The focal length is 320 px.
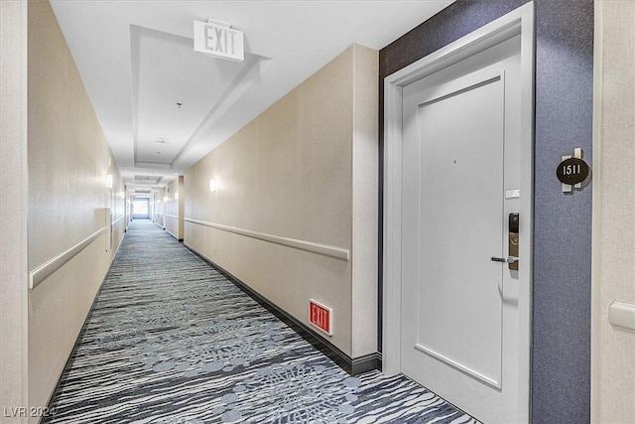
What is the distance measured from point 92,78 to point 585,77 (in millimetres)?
3769

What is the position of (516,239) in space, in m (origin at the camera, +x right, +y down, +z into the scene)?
(1.06, 0.15, 1.72)

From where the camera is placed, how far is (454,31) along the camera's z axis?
1934 millimetres

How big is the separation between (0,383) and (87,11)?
2.09m

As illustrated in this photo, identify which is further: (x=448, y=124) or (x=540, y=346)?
(x=448, y=124)

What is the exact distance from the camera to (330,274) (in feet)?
8.98

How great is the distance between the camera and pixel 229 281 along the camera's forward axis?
5582mm

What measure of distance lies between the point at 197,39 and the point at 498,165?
2000mm

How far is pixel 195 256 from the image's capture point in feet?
27.4

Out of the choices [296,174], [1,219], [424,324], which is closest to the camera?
[1,219]

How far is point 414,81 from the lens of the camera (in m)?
2.32

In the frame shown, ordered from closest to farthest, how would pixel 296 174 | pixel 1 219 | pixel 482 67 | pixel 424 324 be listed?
pixel 1 219, pixel 482 67, pixel 424 324, pixel 296 174

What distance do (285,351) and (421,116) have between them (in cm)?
226

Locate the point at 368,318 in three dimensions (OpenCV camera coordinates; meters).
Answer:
(0.40, 0.83, 2.50)

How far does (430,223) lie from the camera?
2.21 metres

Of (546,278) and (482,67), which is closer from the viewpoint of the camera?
(546,278)

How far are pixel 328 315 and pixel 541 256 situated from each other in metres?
1.68

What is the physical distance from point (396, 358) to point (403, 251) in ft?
2.70

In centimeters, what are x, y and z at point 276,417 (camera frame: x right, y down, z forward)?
(-25, 125, 196)

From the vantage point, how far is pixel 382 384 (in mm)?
2320

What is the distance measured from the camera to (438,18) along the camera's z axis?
2.04m

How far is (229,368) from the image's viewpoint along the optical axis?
2545mm

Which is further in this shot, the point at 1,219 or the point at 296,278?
the point at 296,278
